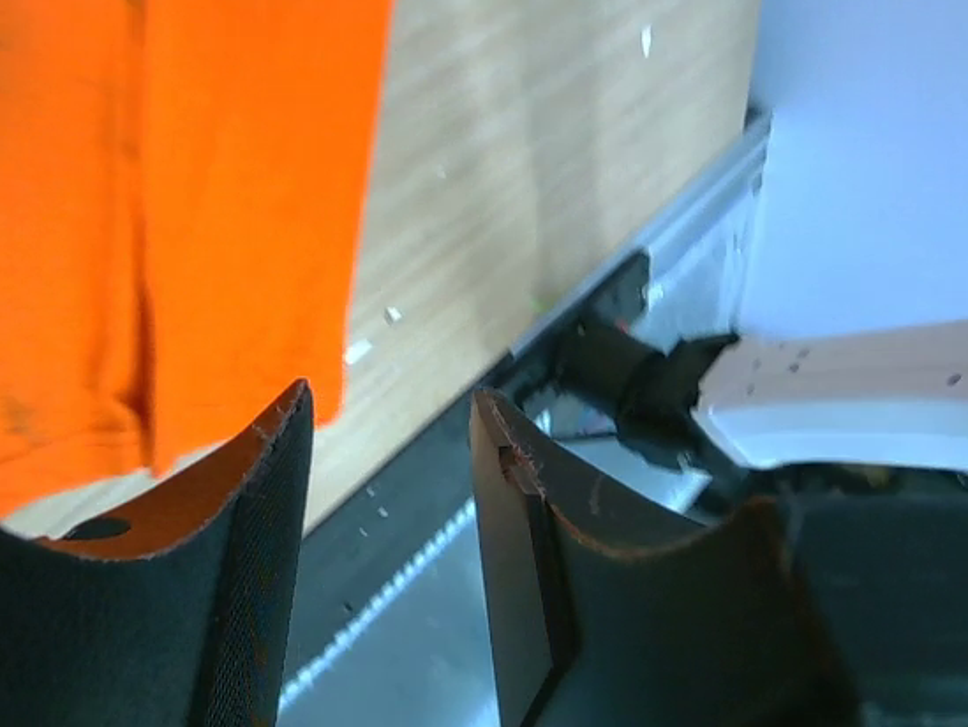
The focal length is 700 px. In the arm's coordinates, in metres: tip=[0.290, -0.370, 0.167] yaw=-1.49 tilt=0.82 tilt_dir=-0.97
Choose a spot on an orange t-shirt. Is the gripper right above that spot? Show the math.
Orange t-shirt: pixel (113, 80)
Spot straight below the gripper: (111, 210)
Offset right in the picture ≈ 0.009 m
Offset up in the picture ≈ 0.044 m
Picture right, in the arm's axes = (cos(yaw), sin(yaw)) = (cos(-1.49), sin(-1.49)) = (0.081, -0.997)
Picture up, in the arm's axes = (-sin(yaw), cos(yaw)) = (0.997, 0.081)
Move = offset right × picture right + offset up × picture up = 0.009 × (0.081, -0.997) + 0.044 × (0.997, 0.081) = (0.045, -0.005) m
Target = tip + move = (0.290, -0.370) + (0.045, -0.005) = (0.335, -0.375) m
Distance to move = √(0.045² + (-0.005)²) = 0.045 m
Lined up (within 0.02 m)? 0.045 ≥ 0.02, so no
